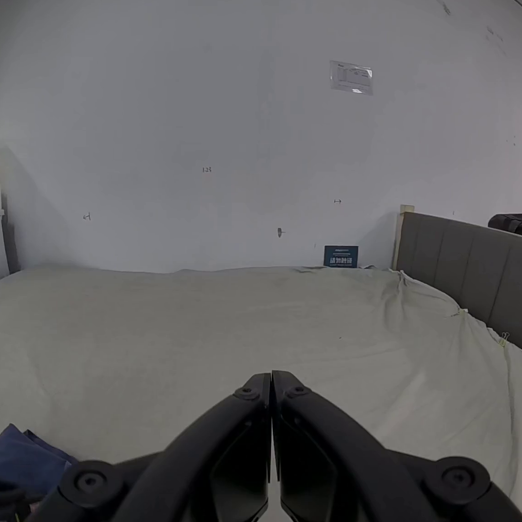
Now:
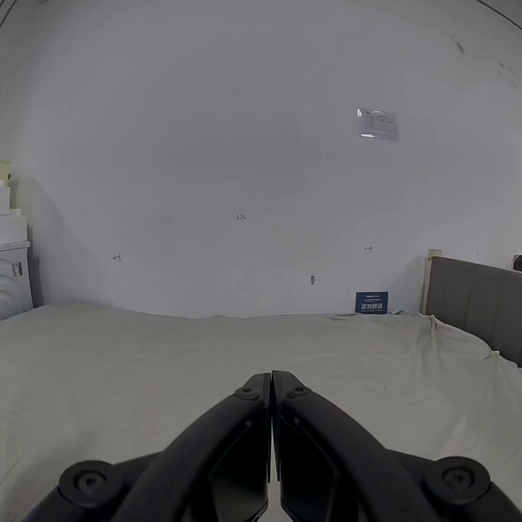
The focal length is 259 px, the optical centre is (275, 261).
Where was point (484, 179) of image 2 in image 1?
[463, 139]
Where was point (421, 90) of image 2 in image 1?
[399, 46]
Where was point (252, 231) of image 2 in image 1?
[218, 183]
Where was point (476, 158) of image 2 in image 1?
[455, 117]
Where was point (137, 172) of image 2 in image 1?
[105, 130]
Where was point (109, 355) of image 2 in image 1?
[74, 309]
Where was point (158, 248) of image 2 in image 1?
[126, 204]
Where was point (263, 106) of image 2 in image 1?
[231, 59]
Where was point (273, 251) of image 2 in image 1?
[240, 203]
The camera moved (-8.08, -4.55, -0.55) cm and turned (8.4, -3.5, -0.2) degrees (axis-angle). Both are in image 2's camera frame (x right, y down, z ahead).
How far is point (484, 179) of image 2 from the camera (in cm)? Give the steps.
In image 1: (463, 139)
Lens distortion: too large to triangulate
Depth ≈ 119.1 cm
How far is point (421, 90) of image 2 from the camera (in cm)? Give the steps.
In image 1: (399, 46)
Lens distortion: too large to triangulate
Depth ≈ 111.7 cm
